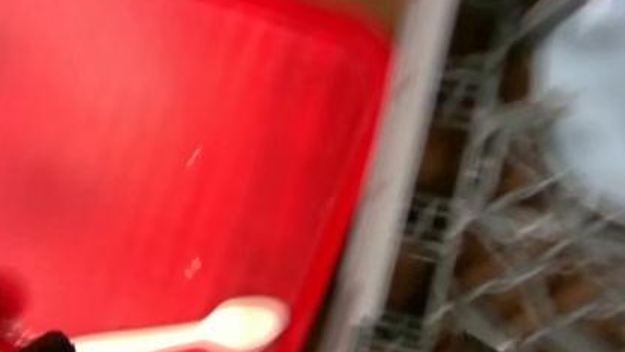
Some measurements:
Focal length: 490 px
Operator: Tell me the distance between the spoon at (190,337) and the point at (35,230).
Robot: roughly 5.3 inches
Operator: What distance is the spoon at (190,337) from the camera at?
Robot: roughly 12.5 inches
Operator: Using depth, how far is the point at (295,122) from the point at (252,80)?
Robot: roughly 1.6 inches
